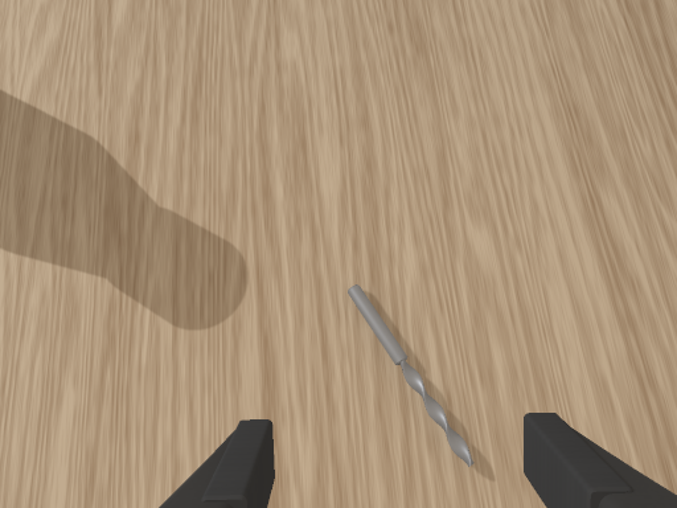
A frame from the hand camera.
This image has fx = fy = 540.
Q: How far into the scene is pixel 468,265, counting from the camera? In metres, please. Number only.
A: 0.197
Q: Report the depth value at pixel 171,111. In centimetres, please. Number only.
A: 23.1
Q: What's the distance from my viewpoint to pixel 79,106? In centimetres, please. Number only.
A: 23.6
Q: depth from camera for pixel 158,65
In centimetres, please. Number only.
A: 24.0
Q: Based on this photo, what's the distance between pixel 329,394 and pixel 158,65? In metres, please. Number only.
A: 0.163
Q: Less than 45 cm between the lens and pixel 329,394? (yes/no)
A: yes
